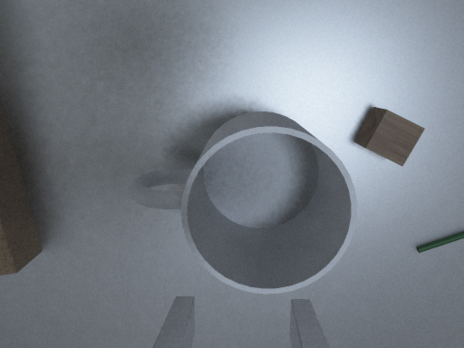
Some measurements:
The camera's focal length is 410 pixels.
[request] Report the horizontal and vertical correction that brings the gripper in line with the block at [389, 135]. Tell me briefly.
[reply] 92 millimetres right and 37 millimetres up.
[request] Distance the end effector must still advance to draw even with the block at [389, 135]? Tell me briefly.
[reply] Roughly 151 millimetres.
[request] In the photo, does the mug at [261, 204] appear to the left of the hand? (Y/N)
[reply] N.
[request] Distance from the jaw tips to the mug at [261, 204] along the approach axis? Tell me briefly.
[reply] Something like 175 millimetres.
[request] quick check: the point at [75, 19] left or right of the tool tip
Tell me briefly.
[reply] Left, I think.
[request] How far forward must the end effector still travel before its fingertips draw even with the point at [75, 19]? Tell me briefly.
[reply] 176 millimetres from the fingertips.
